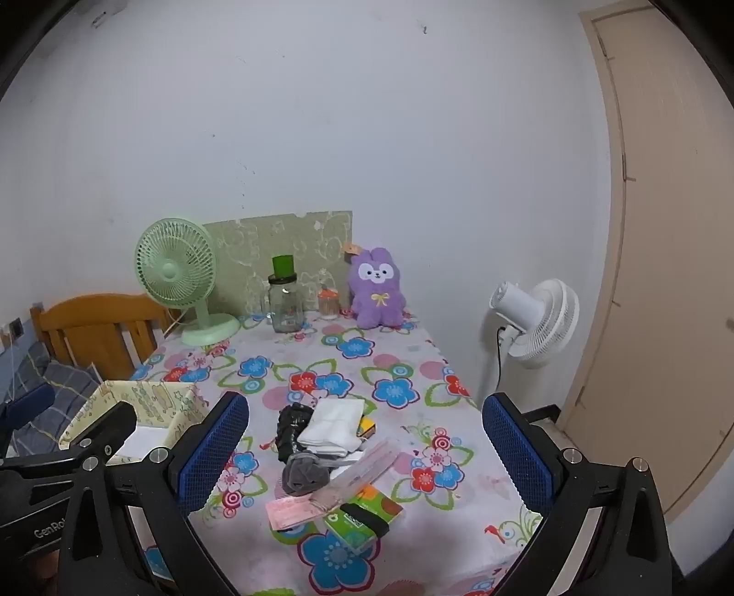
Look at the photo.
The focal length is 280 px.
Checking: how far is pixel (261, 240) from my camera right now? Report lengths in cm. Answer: 73.3 centimetres.
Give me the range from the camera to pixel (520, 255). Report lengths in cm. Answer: 84.5 centimetres.
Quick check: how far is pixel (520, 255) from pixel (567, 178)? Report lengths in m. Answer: 0.372 metres.
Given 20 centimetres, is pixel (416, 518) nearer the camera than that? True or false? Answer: False.
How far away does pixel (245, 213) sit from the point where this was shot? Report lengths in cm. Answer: 69.5 centimetres.
